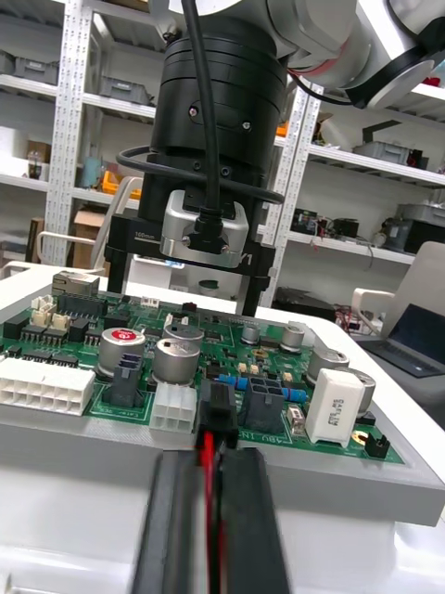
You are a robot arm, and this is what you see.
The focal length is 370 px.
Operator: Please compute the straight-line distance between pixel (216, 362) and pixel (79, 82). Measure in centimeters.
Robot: 249.4 cm
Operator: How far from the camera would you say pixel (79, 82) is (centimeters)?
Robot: 213.9 cm
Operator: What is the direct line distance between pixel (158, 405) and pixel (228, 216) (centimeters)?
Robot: 8.7 cm
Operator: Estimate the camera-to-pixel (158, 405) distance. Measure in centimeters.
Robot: 12.1 cm
